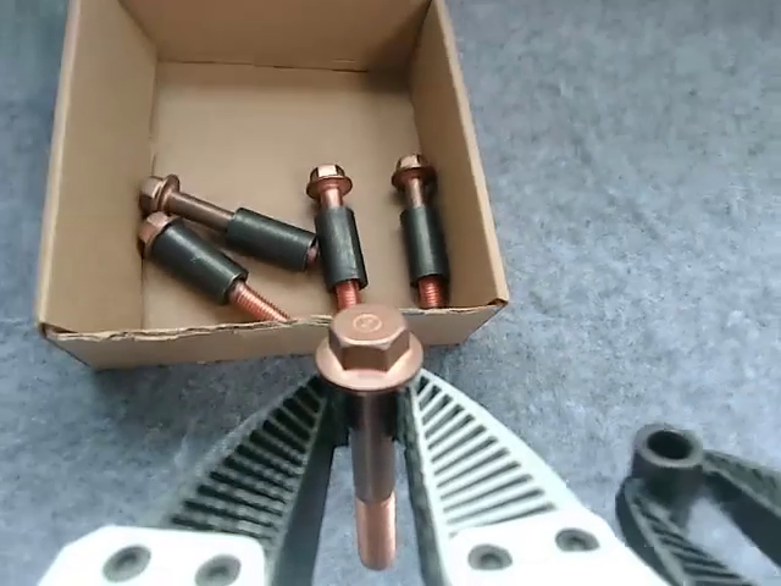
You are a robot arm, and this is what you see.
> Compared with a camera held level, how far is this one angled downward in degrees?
65
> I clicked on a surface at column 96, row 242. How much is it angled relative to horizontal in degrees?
72
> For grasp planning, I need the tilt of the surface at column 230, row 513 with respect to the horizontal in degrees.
37
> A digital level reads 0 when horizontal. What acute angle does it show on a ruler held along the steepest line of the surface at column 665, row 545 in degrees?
32
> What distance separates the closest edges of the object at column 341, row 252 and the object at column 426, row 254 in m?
0.020
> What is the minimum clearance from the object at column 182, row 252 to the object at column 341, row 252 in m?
0.030
